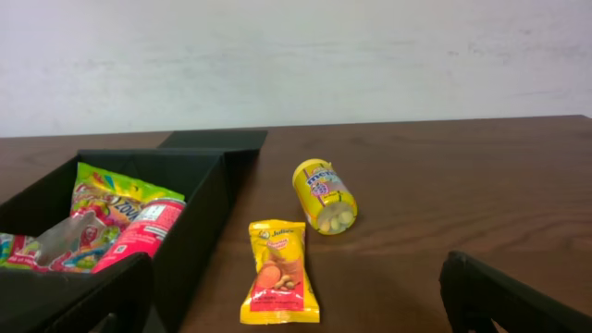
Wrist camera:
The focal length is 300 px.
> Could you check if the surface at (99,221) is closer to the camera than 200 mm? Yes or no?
no
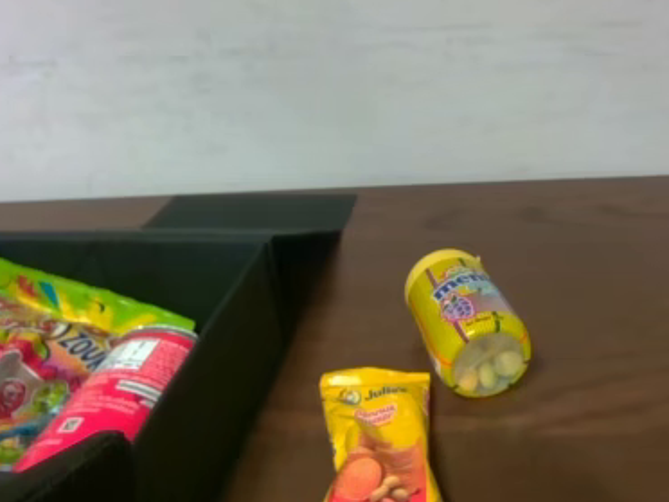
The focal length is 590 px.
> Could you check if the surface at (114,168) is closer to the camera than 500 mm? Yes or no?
no
